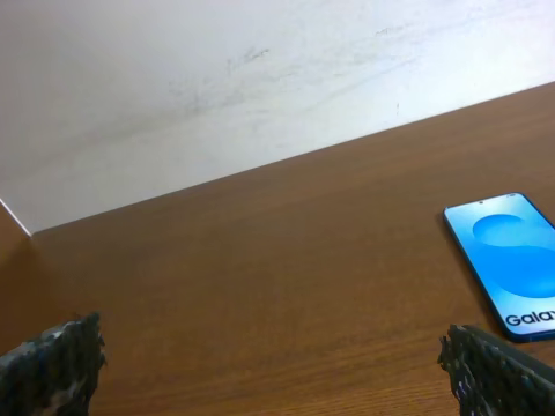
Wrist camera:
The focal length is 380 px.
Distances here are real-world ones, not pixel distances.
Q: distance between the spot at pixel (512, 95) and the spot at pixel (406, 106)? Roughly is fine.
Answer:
16 cm
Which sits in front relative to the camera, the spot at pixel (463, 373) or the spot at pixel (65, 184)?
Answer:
The spot at pixel (463, 373)
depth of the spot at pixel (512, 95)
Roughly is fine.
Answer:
56 cm
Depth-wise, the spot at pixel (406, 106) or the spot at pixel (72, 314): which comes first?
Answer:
The spot at pixel (72, 314)
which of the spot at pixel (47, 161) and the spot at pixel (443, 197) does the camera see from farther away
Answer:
The spot at pixel (47, 161)
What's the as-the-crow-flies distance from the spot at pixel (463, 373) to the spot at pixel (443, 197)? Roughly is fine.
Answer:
35 cm
